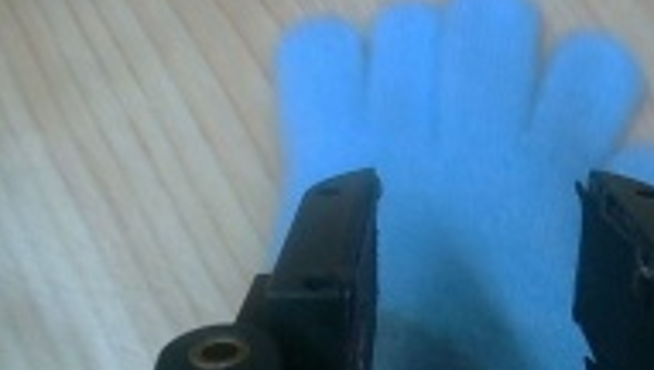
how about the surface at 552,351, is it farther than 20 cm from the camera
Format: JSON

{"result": false}

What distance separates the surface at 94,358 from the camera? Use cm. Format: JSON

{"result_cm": 13.7}

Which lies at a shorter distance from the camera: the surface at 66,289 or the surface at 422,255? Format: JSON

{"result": "surface at 422,255"}

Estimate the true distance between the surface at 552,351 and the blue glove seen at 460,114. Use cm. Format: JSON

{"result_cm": 5.2}

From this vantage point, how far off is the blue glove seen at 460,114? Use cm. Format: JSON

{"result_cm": 14.2}

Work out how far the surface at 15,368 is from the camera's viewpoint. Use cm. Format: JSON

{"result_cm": 13.8}

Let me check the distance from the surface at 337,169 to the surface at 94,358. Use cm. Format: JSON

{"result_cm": 5.5}

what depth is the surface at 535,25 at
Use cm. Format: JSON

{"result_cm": 15.7}

